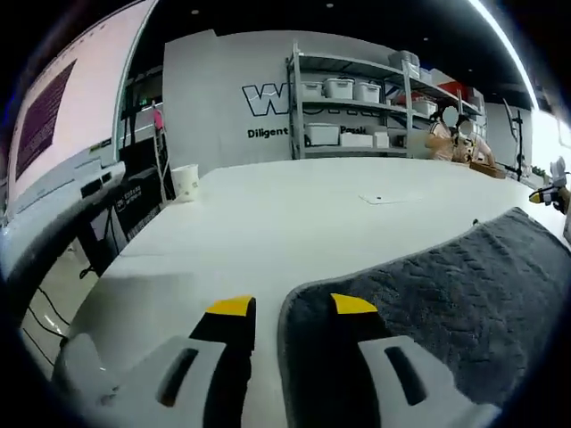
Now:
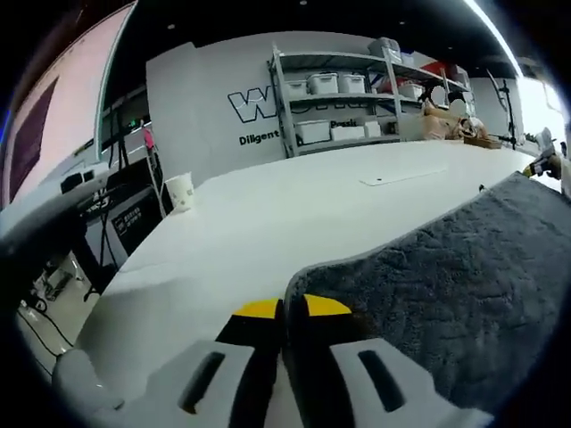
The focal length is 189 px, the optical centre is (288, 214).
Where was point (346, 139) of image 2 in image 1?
[354, 146]
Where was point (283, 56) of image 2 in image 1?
[302, 56]
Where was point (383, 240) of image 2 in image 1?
[372, 261]
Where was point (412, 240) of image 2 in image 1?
[398, 267]
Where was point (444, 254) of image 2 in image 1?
[426, 284]
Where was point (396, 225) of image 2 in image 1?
[387, 248]
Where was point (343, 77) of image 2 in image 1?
[359, 84]
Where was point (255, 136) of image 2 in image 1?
[264, 131]
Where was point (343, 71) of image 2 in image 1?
[360, 79]
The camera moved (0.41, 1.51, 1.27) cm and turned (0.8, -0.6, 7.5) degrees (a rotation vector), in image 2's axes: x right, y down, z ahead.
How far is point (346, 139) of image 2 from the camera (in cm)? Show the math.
In image 1: (354, 146)
Lens distortion: too large to triangulate
Depth ~ 209.1 cm
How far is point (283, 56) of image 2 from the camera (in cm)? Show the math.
In image 1: (302, 56)
Lens distortion: too large to triangulate
Depth ~ 150.4 cm
